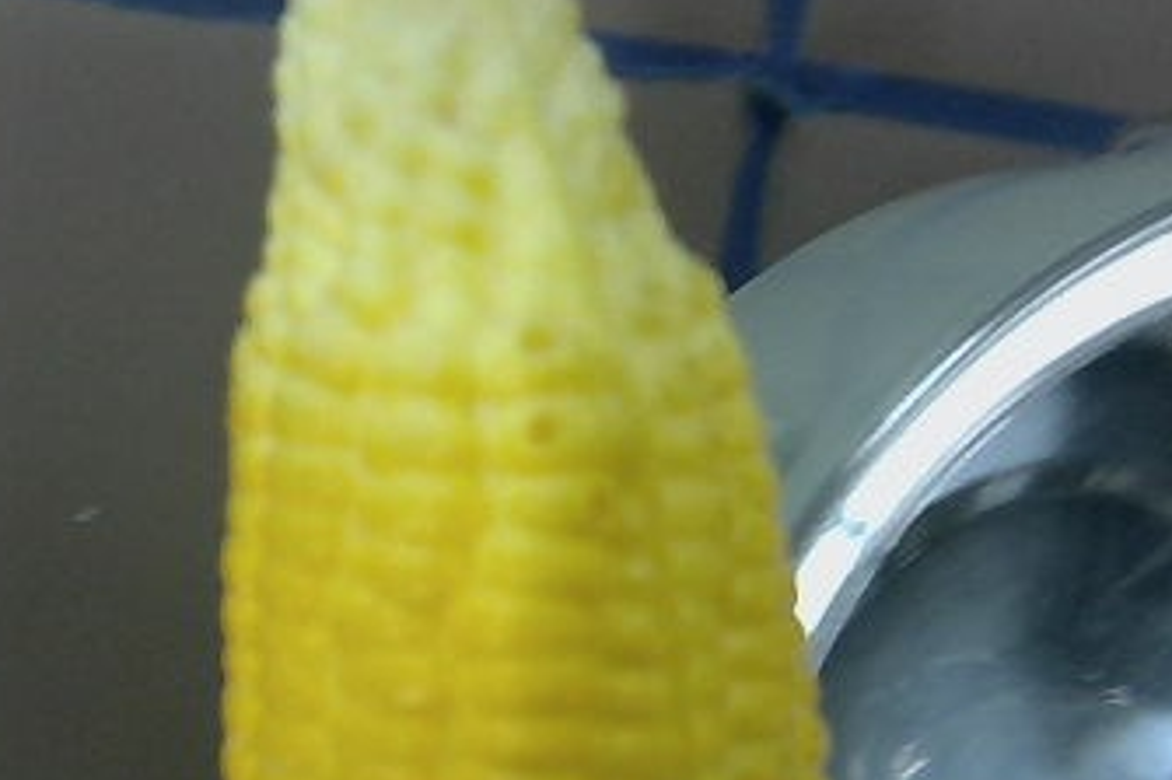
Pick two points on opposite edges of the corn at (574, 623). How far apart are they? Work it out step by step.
True size ≈ 4.3 cm
Edges: (230, 648), (792, 608)
Apparent size = sqrt((792 - 230)^2 + (648 - 608)^2) = 563 px
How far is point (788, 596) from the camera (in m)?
0.123
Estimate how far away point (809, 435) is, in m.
0.237
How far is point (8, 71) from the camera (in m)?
0.333
